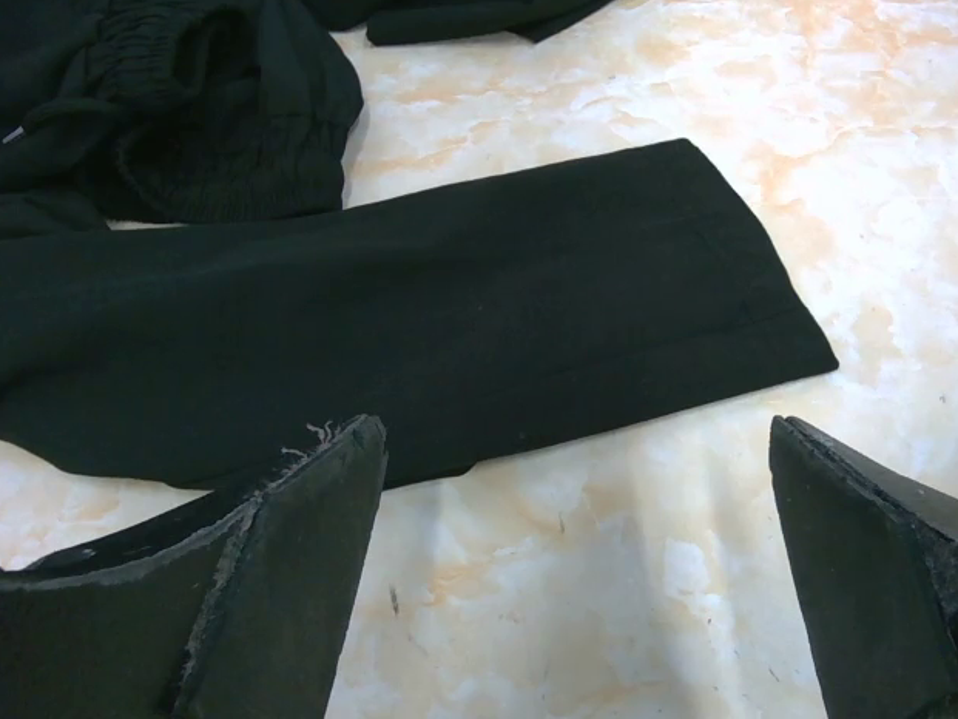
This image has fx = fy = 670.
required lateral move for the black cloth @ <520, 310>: Left
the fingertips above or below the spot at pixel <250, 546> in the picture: Above
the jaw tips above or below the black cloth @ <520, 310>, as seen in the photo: Below
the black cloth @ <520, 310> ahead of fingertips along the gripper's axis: 87 mm
